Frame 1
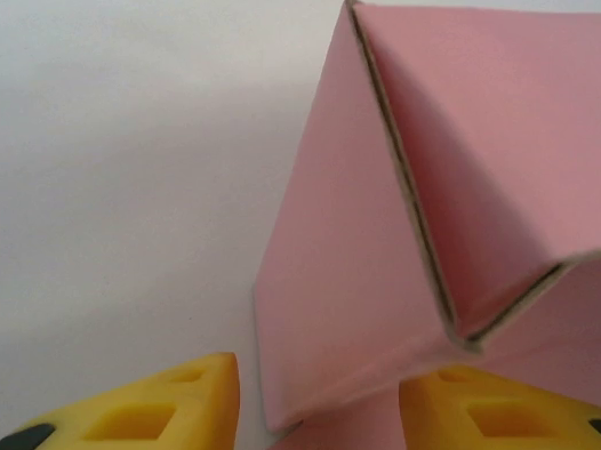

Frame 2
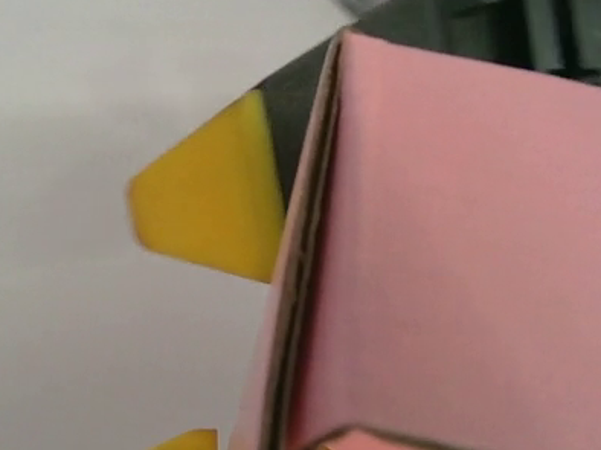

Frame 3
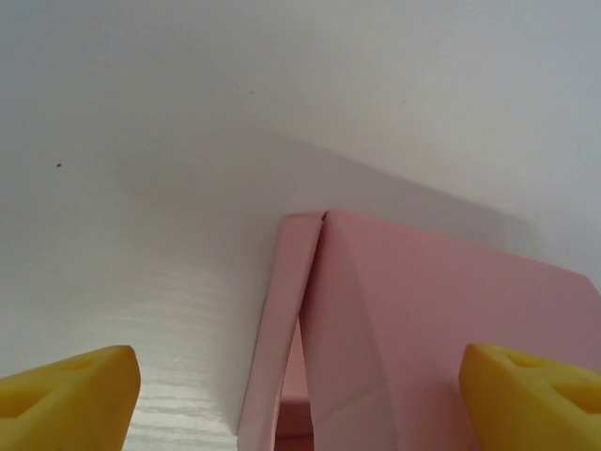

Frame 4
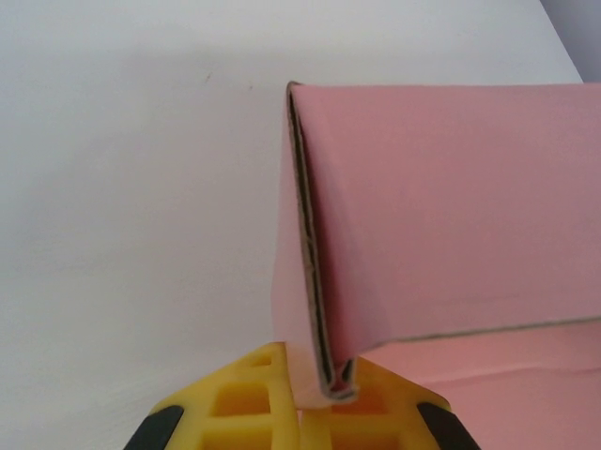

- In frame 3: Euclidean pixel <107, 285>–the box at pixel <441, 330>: 12.0 cm
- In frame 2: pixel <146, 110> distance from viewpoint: 45.5 cm
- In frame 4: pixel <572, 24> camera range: 57.7 cm
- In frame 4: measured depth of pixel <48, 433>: 22.1 cm
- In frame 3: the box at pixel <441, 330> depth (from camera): 11.4 cm
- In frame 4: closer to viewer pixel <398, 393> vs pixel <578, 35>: pixel <398, 393>
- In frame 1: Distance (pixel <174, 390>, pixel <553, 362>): 13.3 cm
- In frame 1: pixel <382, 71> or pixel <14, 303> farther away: pixel <14, 303>
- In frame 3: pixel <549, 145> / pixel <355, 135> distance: 14.1 cm
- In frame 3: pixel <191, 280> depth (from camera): 15.0 cm
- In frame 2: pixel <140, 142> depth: 42.8 cm
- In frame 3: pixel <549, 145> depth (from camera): 22.8 cm
